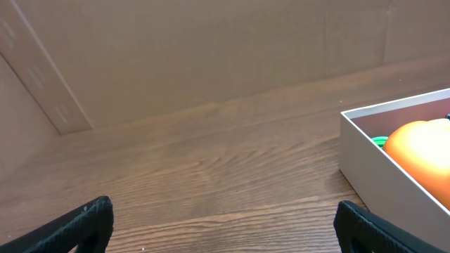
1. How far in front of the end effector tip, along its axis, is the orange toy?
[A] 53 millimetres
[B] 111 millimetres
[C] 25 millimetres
[B] 111 millimetres
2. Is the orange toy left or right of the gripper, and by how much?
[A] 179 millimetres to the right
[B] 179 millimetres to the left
[A] 179 millimetres to the right
